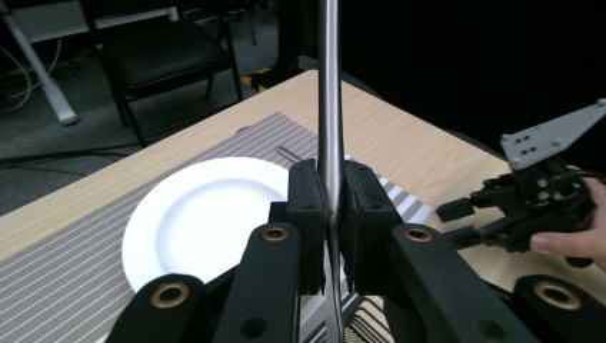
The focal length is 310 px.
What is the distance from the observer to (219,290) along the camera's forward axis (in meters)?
0.07

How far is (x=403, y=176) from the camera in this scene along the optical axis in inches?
17.78

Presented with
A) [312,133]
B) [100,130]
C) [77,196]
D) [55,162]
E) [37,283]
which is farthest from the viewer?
[100,130]

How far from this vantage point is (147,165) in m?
0.44

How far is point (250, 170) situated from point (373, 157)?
193 mm

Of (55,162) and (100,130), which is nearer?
(55,162)

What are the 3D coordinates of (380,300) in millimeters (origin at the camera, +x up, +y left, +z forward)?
(-136, -83, 321)

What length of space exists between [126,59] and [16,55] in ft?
3.93

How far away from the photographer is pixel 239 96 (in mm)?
1390

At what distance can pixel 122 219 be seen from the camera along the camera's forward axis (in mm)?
376

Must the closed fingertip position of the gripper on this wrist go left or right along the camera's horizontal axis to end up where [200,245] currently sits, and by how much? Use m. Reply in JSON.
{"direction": "left", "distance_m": 0.124}

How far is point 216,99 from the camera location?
1661mm

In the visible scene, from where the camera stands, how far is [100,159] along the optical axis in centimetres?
133.7

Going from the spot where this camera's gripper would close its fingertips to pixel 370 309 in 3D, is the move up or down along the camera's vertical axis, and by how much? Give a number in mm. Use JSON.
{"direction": "down", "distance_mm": 135}

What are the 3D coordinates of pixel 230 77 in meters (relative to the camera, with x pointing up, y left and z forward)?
(0.549, 0.417, 1.825)

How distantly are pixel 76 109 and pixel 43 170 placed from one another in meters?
0.44

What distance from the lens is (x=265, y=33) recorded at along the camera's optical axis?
2264 millimetres

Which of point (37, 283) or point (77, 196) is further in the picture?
point (77, 196)

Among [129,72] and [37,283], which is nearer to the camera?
[37,283]

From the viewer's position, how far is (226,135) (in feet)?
1.63

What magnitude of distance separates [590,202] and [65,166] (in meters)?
1.62

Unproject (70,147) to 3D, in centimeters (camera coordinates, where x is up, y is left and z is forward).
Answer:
(10.2, 103.2, 137.2)

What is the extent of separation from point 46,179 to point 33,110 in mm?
552

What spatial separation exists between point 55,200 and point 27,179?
115.7 centimetres

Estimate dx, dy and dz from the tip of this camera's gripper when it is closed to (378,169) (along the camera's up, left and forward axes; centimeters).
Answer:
(0.9, -10.3, 34.7)

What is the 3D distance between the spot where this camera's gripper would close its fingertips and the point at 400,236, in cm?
4.5

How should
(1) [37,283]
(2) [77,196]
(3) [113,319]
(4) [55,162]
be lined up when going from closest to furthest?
(3) [113,319], (1) [37,283], (2) [77,196], (4) [55,162]
